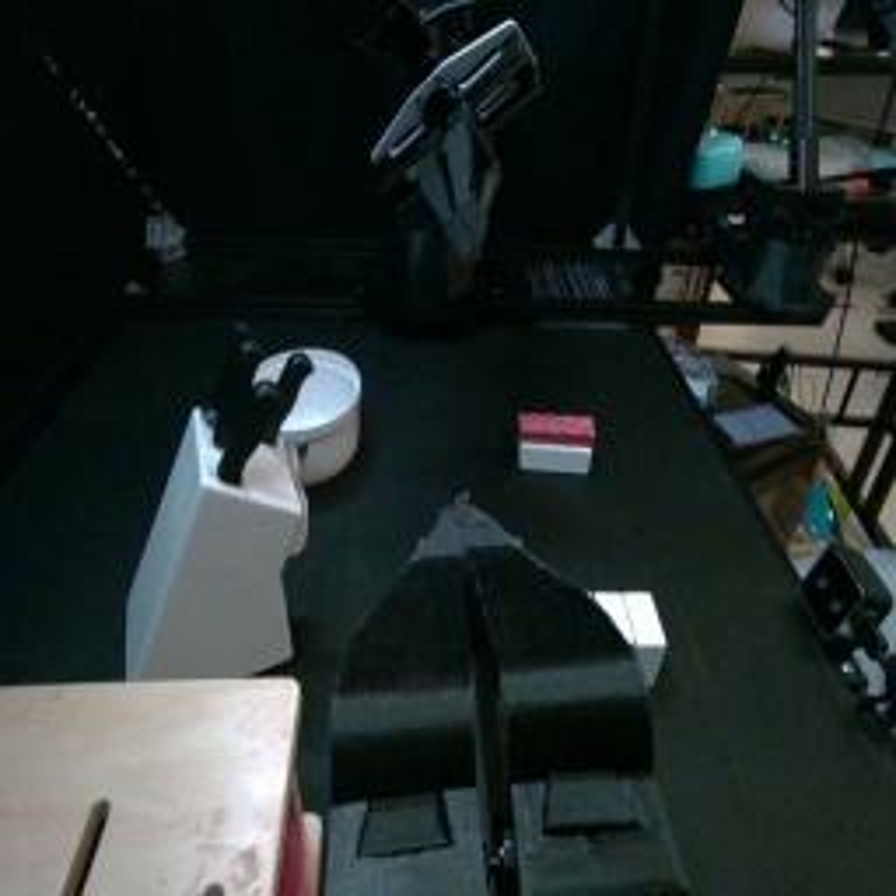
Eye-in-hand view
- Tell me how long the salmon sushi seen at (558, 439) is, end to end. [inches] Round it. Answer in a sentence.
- In real life, the salmon sushi seen at (558, 439) is about 3 in long.
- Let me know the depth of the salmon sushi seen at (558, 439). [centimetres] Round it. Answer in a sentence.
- From where the picture was taken, the salmon sushi seen at (558, 439) is about 53 cm away.
